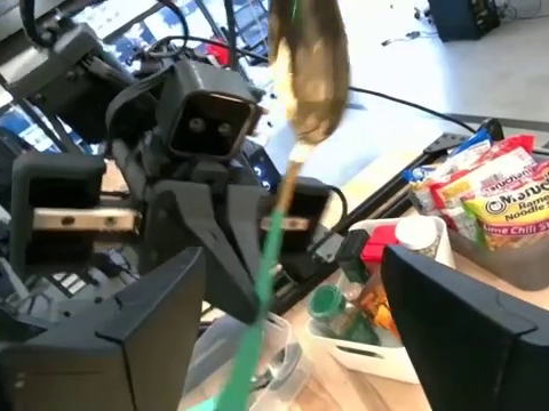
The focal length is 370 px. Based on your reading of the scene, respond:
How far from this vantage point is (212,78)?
205 millimetres

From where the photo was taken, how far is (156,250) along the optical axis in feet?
0.64

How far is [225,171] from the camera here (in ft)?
0.72

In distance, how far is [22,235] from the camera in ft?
0.55

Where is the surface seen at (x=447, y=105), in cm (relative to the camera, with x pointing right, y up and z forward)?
(116.8, 67.6, 252.5)

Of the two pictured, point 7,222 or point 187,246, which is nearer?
point 187,246

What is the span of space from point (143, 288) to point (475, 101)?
2.76 m

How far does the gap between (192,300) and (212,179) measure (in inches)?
5.21

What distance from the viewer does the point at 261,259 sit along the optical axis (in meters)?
0.18

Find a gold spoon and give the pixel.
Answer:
(309, 63)

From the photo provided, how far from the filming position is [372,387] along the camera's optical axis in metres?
0.44

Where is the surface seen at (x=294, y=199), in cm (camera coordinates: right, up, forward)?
(1.3, 0.4, 25.5)

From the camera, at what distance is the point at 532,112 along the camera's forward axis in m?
2.02

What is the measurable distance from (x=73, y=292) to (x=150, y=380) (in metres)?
1.75

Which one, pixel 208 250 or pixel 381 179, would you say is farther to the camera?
pixel 381 179

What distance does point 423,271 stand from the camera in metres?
0.09

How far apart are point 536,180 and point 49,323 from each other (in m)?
0.62

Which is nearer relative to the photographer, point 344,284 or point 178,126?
point 178,126

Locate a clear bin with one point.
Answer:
(542, 247)
